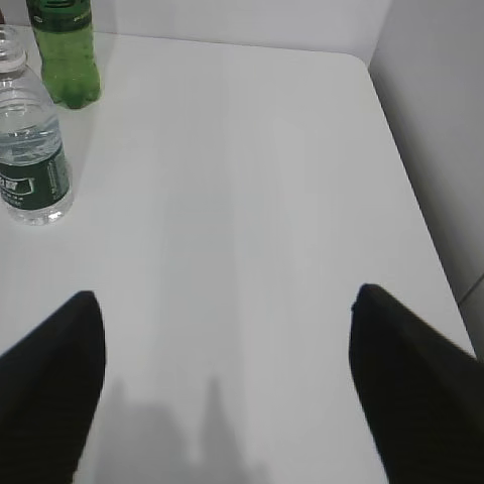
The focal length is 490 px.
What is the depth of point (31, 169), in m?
0.384
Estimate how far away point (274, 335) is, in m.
0.388
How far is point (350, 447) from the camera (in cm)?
34.1
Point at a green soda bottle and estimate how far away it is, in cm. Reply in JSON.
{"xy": [63, 22], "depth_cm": 46.1}
